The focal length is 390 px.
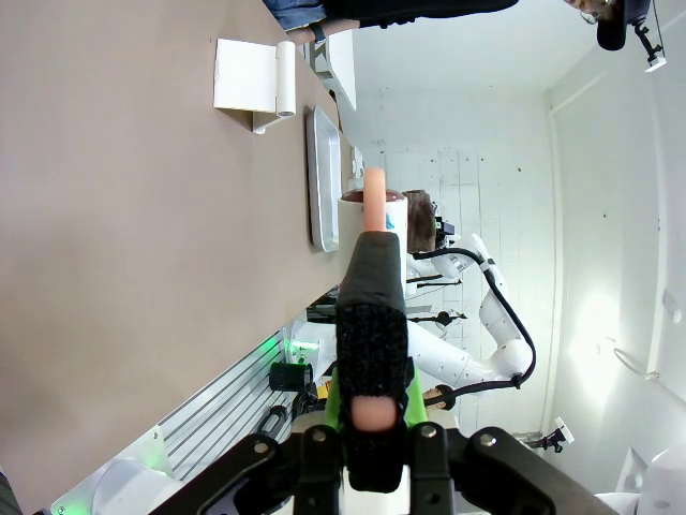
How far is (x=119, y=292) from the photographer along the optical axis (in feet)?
0.958

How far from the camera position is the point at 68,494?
0.938 ft

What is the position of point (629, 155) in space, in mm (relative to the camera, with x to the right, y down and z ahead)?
(1923, -728, 2040)

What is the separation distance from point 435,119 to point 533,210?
4.448ft

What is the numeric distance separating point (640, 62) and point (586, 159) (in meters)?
1.090

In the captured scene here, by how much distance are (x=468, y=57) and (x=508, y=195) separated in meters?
1.411

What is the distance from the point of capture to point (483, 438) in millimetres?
95

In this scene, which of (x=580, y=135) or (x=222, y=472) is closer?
(x=222, y=472)

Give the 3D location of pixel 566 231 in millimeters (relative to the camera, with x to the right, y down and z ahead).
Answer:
(2089, -303, 3227)

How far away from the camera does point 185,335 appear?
39.2cm

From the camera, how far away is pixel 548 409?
3561 millimetres

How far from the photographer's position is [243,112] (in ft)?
1.779

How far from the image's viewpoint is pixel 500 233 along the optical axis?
366.2 cm

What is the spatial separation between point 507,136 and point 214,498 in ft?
13.427

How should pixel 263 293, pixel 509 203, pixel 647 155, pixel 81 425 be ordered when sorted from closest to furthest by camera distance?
pixel 81 425, pixel 263 293, pixel 647 155, pixel 509 203

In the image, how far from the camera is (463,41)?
2737 millimetres

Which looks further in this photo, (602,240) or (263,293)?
(602,240)
